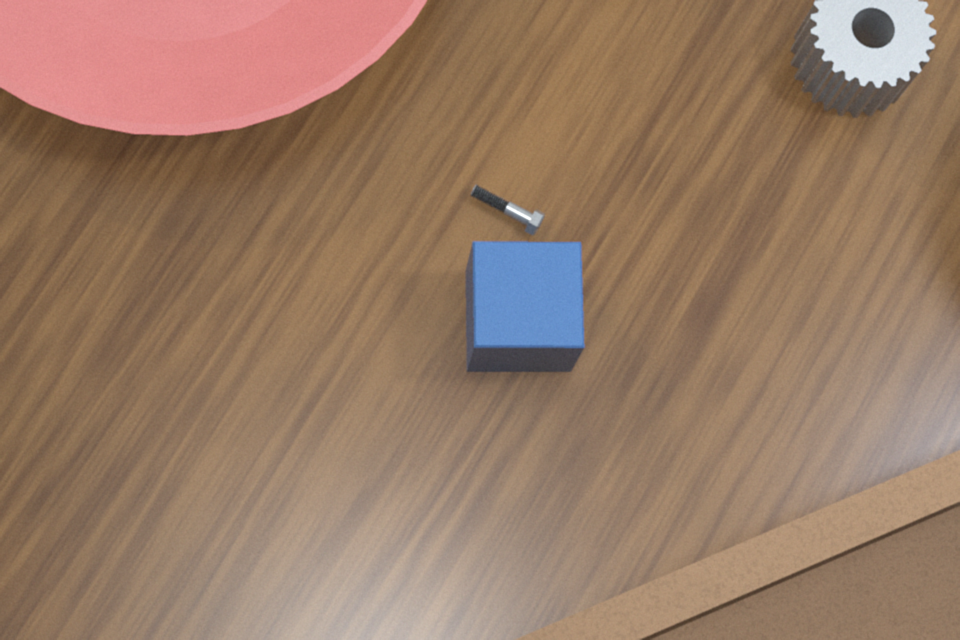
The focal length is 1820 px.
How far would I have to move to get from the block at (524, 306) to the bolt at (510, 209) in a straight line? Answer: About 41 millimetres
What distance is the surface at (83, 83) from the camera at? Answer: About 485 millimetres
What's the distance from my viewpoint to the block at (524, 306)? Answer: About 467 millimetres
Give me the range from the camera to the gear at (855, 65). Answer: About 497 millimetres
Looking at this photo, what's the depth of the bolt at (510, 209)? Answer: About 498 millimetres
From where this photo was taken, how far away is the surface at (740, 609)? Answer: About 476 millimetres
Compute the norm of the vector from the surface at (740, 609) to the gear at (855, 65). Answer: About 151 millimetres
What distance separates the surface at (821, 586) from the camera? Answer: About 480 millimetres
